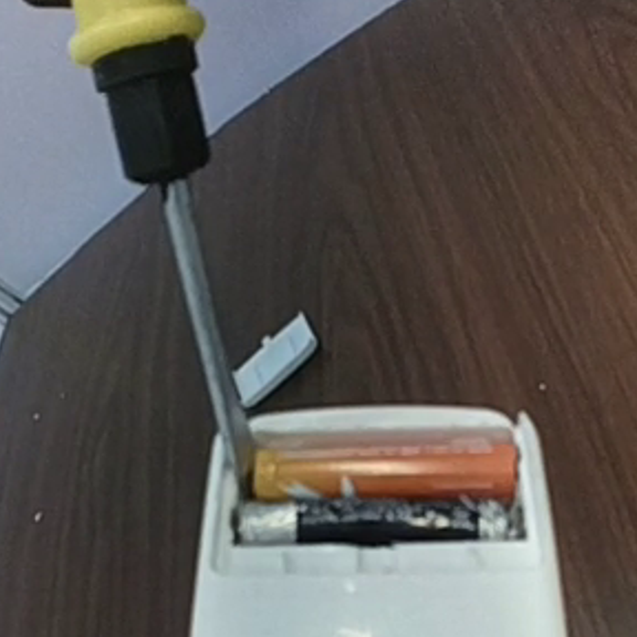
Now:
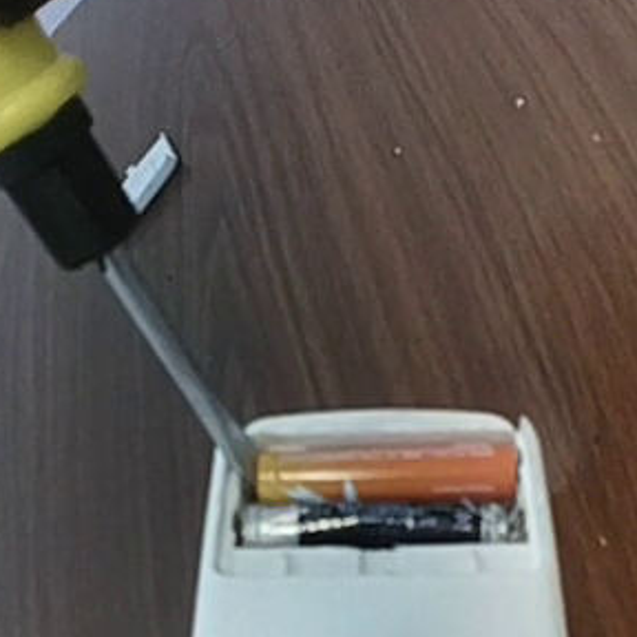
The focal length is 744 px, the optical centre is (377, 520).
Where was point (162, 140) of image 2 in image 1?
[301, 319]
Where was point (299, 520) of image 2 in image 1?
moved
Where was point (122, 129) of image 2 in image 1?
[256, 295]
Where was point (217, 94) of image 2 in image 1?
[359, 287]
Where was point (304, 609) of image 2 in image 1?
moved
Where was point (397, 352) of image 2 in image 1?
hidden
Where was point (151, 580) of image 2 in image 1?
out of view
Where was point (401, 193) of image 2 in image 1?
[545, 428]
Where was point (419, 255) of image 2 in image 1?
[560, 486]
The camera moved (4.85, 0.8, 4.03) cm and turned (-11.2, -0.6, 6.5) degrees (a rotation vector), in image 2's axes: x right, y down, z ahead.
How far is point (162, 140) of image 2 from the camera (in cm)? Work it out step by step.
Same point in image 1: (301, 319)
Lens distortion: too large to triangulate
Depth by eye ≈ 30.3 cm
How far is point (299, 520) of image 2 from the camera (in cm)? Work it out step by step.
Same point in image 1: it moved, so can't triangulate
Depth by eye ≈ 11.4 cm
